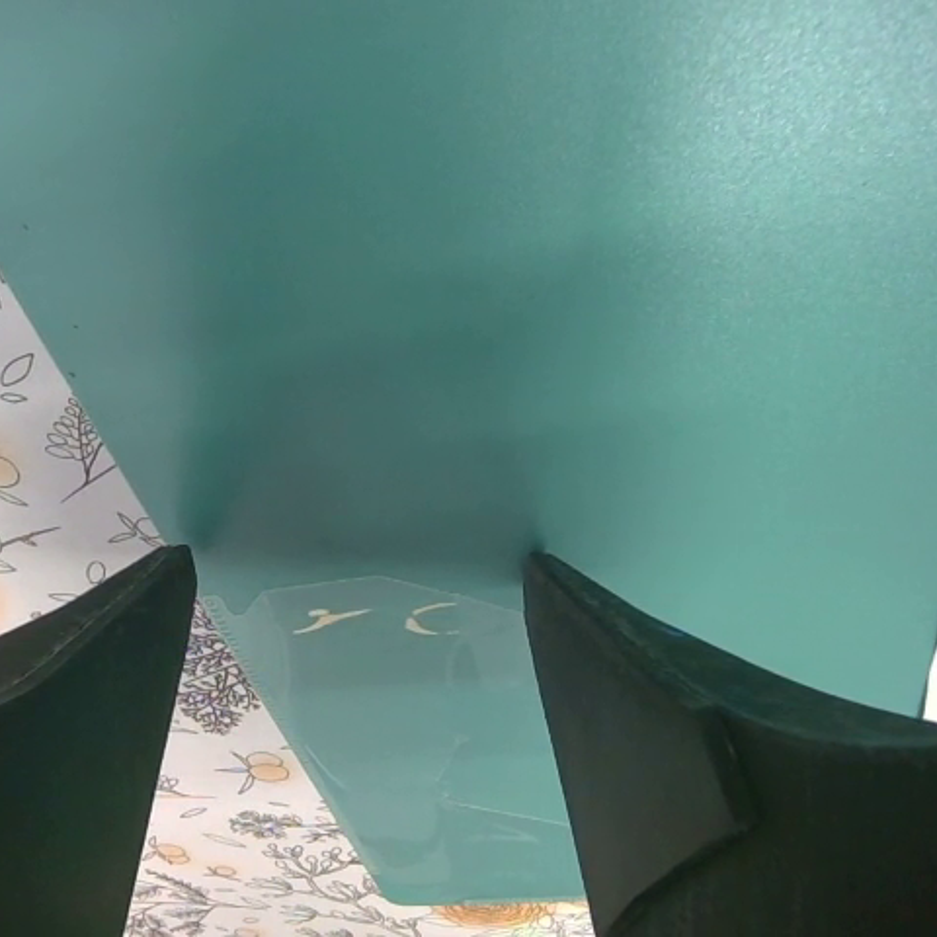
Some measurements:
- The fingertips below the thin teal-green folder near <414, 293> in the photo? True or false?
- true
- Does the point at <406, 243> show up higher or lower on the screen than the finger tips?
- higher
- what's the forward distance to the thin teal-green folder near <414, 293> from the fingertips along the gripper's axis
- 1.3 cm
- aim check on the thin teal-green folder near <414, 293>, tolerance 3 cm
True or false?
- false
